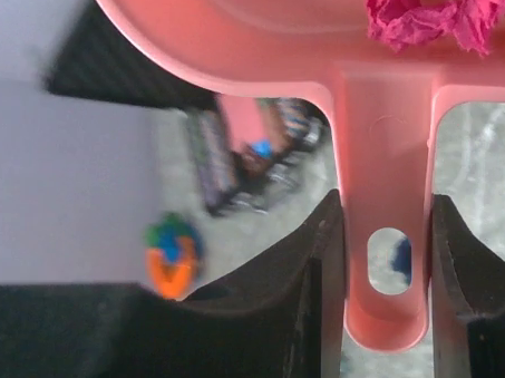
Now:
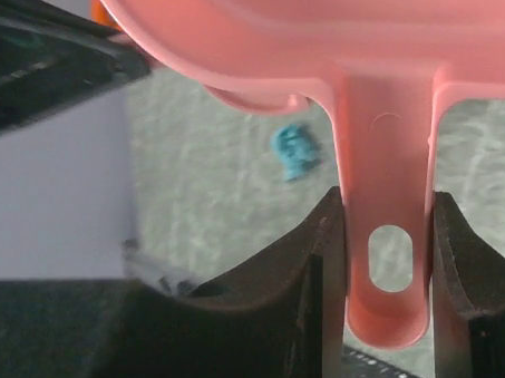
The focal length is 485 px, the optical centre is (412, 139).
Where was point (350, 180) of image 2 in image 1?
moved
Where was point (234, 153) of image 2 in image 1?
hidden
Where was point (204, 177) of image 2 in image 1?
out of view
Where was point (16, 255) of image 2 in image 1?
out of view
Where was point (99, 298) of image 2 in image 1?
on the gripper
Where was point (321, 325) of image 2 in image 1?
on the gripper
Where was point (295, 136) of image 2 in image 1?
hidden
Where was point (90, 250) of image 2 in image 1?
out of view
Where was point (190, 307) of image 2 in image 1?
on the gripper
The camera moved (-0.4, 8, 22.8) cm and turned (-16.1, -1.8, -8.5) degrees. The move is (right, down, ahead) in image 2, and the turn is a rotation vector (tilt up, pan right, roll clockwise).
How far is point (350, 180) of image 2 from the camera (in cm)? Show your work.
Match in image 1: it moved, so can't triangulate
Estimated depth: about 12.8 cm
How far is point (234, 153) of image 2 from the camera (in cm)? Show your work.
Match in image 1: hidden, so can't triangulate
Estimated depth: about 56.7 cm
